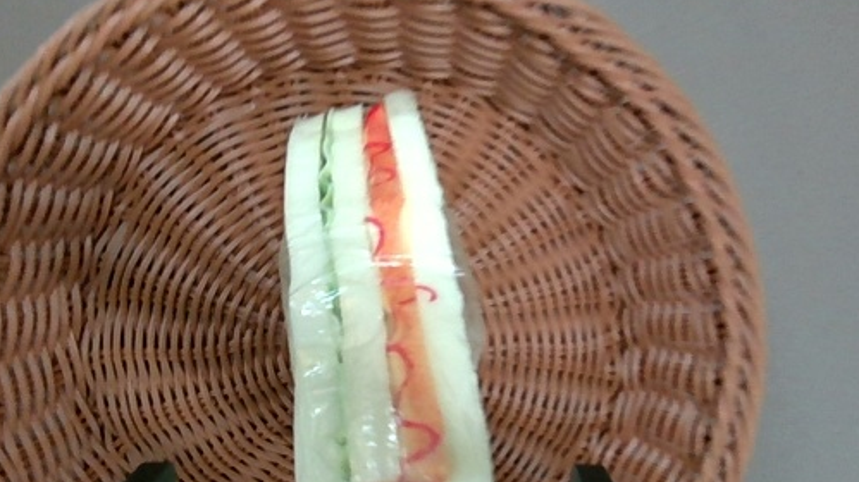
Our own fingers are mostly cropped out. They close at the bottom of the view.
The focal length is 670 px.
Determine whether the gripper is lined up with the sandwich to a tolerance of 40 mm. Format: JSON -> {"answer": true}
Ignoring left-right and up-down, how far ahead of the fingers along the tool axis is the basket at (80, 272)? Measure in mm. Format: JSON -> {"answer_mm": 108}
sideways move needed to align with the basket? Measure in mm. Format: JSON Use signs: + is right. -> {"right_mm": -126}
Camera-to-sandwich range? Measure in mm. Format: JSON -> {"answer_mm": 181}
